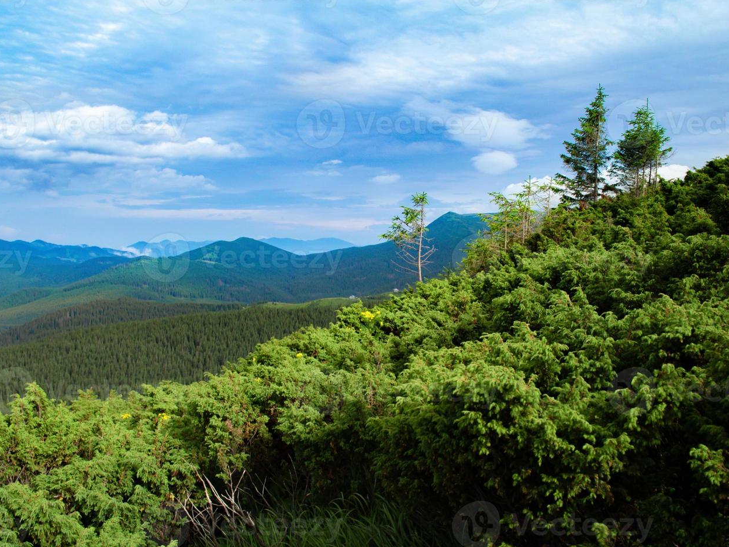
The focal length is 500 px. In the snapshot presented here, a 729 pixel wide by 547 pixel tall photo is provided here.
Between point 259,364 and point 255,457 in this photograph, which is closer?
point 255,457

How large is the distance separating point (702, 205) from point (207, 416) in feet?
28.8

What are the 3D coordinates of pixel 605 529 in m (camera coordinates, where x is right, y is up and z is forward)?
(1.37, -1.46, 2.84)

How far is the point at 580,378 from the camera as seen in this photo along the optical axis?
3.44m

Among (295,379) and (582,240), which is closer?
(295,379)

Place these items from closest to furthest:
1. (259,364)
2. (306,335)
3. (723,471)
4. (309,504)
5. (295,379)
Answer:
(723,471) → (309,504) → (295,379) → (259,364) → (306,335)

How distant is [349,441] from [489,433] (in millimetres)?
2422

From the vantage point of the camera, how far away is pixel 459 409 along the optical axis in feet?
10.5

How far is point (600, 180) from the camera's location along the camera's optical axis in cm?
2666

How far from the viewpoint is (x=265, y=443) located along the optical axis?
6225 mm

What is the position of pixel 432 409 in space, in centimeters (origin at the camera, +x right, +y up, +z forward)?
(46, -92, 338)

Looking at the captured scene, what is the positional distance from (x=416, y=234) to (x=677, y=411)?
2078cm

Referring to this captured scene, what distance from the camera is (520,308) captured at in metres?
5.87

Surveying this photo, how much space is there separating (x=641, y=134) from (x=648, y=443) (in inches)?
1105

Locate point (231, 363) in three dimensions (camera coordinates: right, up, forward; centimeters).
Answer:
(-324, -220, 1217)

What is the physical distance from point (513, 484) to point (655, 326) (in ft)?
6.21

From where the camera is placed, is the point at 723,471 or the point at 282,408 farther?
the point at 282,408

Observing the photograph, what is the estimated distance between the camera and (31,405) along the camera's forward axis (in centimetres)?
600

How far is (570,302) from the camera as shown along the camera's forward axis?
5.26 meters

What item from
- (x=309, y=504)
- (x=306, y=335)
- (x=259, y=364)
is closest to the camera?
(x=309, y=504)

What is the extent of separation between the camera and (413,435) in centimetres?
375

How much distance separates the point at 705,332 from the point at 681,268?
2.45 metres

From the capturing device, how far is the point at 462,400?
10.5 ft
